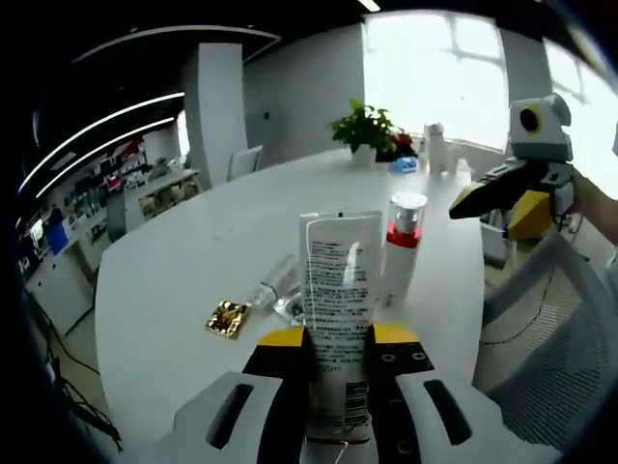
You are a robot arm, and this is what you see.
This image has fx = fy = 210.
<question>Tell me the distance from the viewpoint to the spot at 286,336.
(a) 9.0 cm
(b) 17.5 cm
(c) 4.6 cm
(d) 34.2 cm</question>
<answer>(a) 9.0 cm</answer>
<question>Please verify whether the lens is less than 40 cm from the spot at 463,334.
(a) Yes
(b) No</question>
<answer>(a) Yes</answer>
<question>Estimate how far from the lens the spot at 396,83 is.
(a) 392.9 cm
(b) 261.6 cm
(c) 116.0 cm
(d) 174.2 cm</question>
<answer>(d) 174.2 cm</answer>
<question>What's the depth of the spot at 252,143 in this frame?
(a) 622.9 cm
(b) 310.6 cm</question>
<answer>(b) 310.6 cm</answer>
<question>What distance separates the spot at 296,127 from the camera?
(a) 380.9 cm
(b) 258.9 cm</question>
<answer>(b) 258.9 cm</answer>
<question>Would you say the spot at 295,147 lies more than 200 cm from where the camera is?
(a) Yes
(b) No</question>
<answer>(a) Yes</answer>
